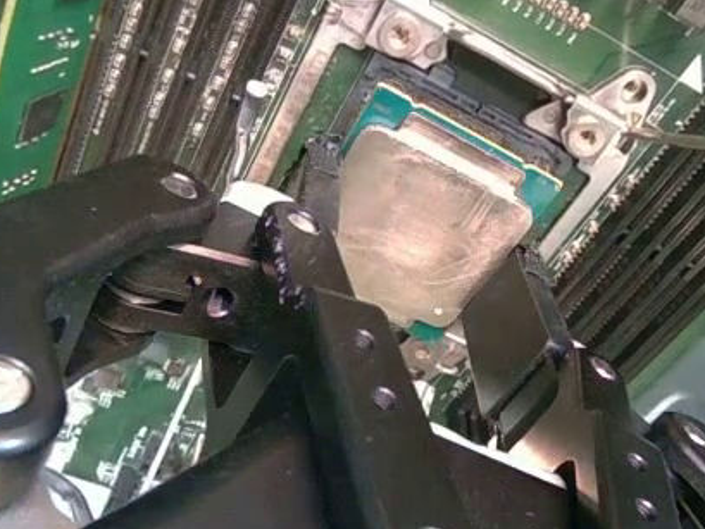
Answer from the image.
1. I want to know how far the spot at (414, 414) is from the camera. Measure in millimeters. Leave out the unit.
78
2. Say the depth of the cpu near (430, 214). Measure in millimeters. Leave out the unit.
144
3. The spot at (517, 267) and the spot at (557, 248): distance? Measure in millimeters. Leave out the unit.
30
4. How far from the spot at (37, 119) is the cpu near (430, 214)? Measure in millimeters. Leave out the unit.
80
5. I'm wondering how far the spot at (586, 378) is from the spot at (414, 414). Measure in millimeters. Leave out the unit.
48
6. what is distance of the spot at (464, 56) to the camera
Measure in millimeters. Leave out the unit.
142
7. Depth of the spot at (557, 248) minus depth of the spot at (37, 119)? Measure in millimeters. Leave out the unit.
34
